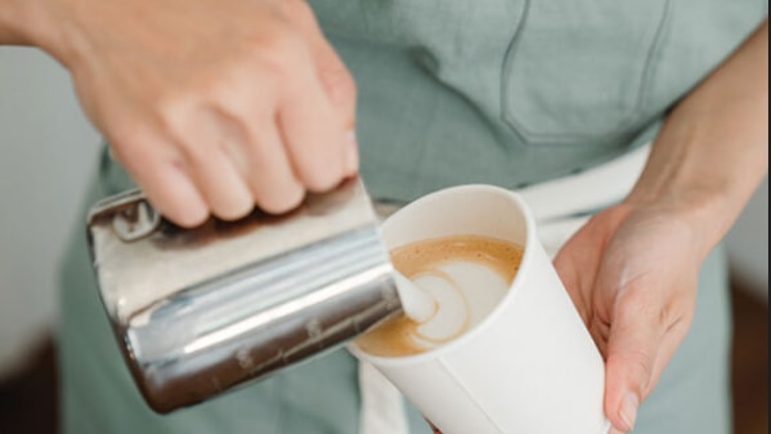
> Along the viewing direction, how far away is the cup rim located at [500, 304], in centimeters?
61.3
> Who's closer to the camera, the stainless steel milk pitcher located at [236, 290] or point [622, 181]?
stainless steel milk pitcher located at [236, 290]
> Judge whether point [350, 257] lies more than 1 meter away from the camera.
No.
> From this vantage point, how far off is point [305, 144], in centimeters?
57.4
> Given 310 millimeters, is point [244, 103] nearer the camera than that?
No.
